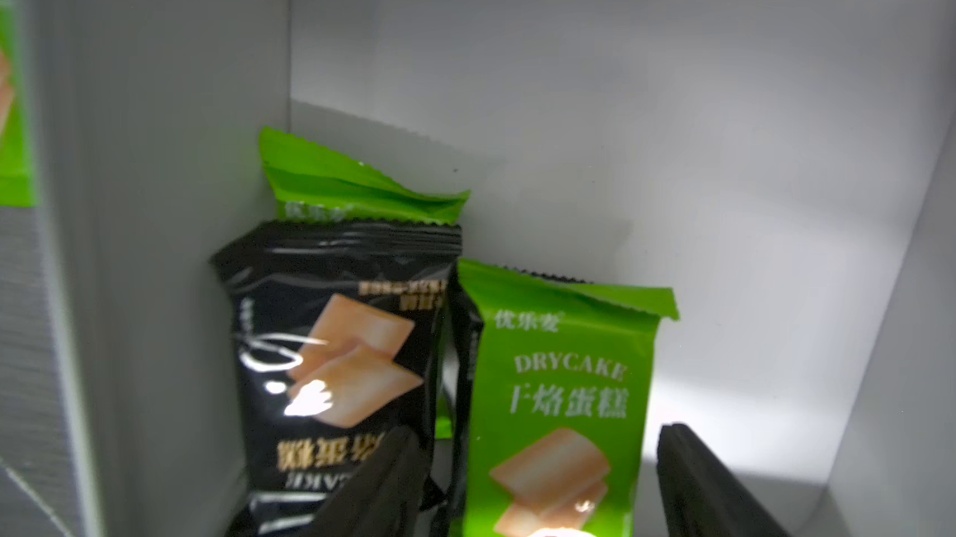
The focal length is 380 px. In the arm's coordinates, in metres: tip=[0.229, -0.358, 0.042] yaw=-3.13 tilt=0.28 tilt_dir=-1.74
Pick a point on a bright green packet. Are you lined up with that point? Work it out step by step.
Bright green packet: at (327, 188)
Going straight down, the gripper lands at: (527, 451)
Gap right in the picture ≈ -0.050 m
Gap up in the picture ≈ 0.062 m
Picture right, in the arm's axes = (cos(yaw), sin(yaw)) = (cos(-3.13), sin(-3.13)) = (-1.000, -0.012)
Picture up, in the arm's axes = (-sin(yaw), cos(yaw)) = (0.012, -1.000)
Move = gap right · picture right + gap up · picture up = -0.050 · (-1.000, -0.012) + 0.062 · (0.012, -1.000) = (0.051, -0.061) m
Target = tip + move = (0.229, -0.358) + (0.051, -0.061) = (0.280, -0.419) m
Distance to move = √(0.051² + (-0.061)²) = 0.080 m
Lined up (within 0.02 m)? 0.080 ≥ 0.02, so no
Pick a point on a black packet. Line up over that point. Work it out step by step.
Black packet: at (338, 381)
Going straight down, the gripper lands at: (527, 451)
Gap right in the picture ≈ -0.042 m
Gap up in the picture ≈ 0.024 m
Picture right, in the arm's axes = (cos(yaw), sin(yaw)) = (cos(-3.13), sin(-3.13)) = (-1.000, -0.012)
Picture up, in the arm's axes = (-sin(yaw), cos(yaw)) = (0.012, -1.000)
Move = gap right · picture right + gap up · picture up = -0.042 · (-1.000, -0.012) + 0.024 · (0.012, -1.000) = (0.042, -0.023) m
Target = tip + move = (0.229, -0.358) + (0.042, -0.023) = (0.271, -0.381) m
Distance to move = √(0.042² + (-0.023)²) = 0.048 m
Lined up before moving (within 0.02 m)? 0.048 ≥ 0.02, so no
